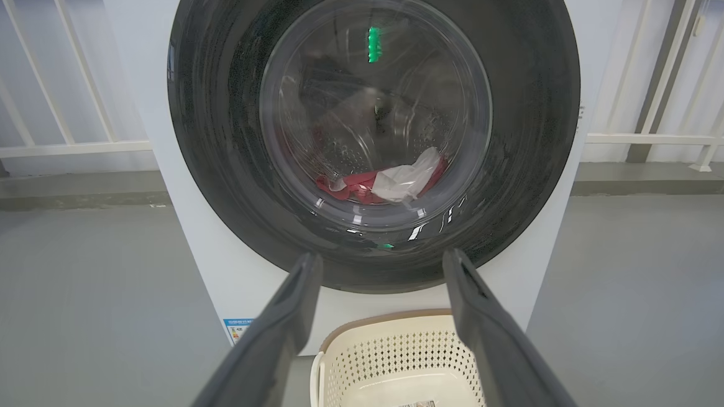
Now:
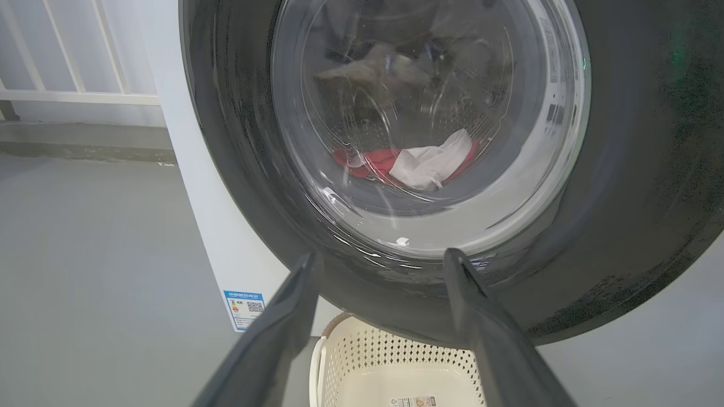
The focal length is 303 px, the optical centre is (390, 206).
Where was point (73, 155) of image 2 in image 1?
[65, 205]
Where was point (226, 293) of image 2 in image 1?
[226, 321]
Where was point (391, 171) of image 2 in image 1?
[372, 190]
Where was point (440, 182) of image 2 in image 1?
[415, 195]
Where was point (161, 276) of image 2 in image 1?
[160, 313]
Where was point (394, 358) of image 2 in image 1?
[392, 367]
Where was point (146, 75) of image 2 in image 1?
[133, 122]
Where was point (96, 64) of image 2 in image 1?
[84, 116]
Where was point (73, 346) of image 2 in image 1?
[80, 389]
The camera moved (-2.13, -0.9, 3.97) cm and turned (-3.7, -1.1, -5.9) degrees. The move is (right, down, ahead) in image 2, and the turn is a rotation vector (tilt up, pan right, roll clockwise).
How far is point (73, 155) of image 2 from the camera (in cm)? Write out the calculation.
In image 1: (65, 205)
Lens distortion: too large to triangulate
Depth ≈ 111.5 cm
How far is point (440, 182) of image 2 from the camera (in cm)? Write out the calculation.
In image 1: (415, 195)
Lens distortion: small
With the camera's turn undone = (415, 195) rotated by (3.7, 1.1, 5.9) degrees = (423, 178)
Parallax in x = 423 - 440 = -17 px
Pixels from centre = 423 - 390 = 33 px
Depth = (focal length × move right - pixels from centre × move ahead) / parallax = (303 × (-2.13) - 33 × 3.97) / (-17) = (-645.39 - 131.01) / (-17) = -776.4 / (-17) = 45.7 cm
